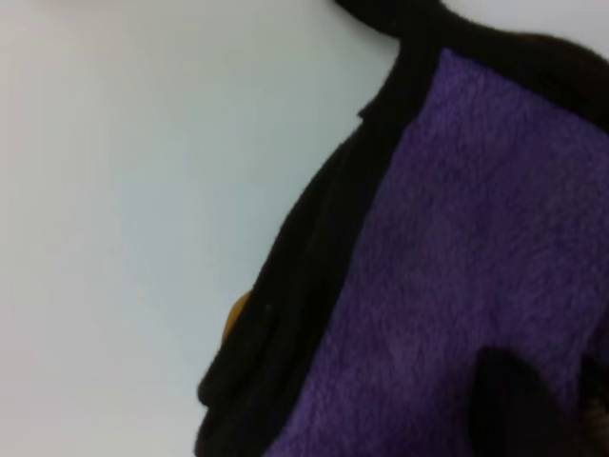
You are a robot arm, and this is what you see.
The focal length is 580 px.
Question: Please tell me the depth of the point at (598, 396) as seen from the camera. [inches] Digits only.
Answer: 4.2

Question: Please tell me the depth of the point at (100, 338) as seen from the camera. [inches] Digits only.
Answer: 5.5

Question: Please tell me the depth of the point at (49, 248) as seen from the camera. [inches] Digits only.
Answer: 5.5

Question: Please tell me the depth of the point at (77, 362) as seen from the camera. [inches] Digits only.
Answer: 5.5

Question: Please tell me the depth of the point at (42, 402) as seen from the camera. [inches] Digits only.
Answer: 5.5

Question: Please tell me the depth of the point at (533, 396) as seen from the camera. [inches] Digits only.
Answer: 4.1

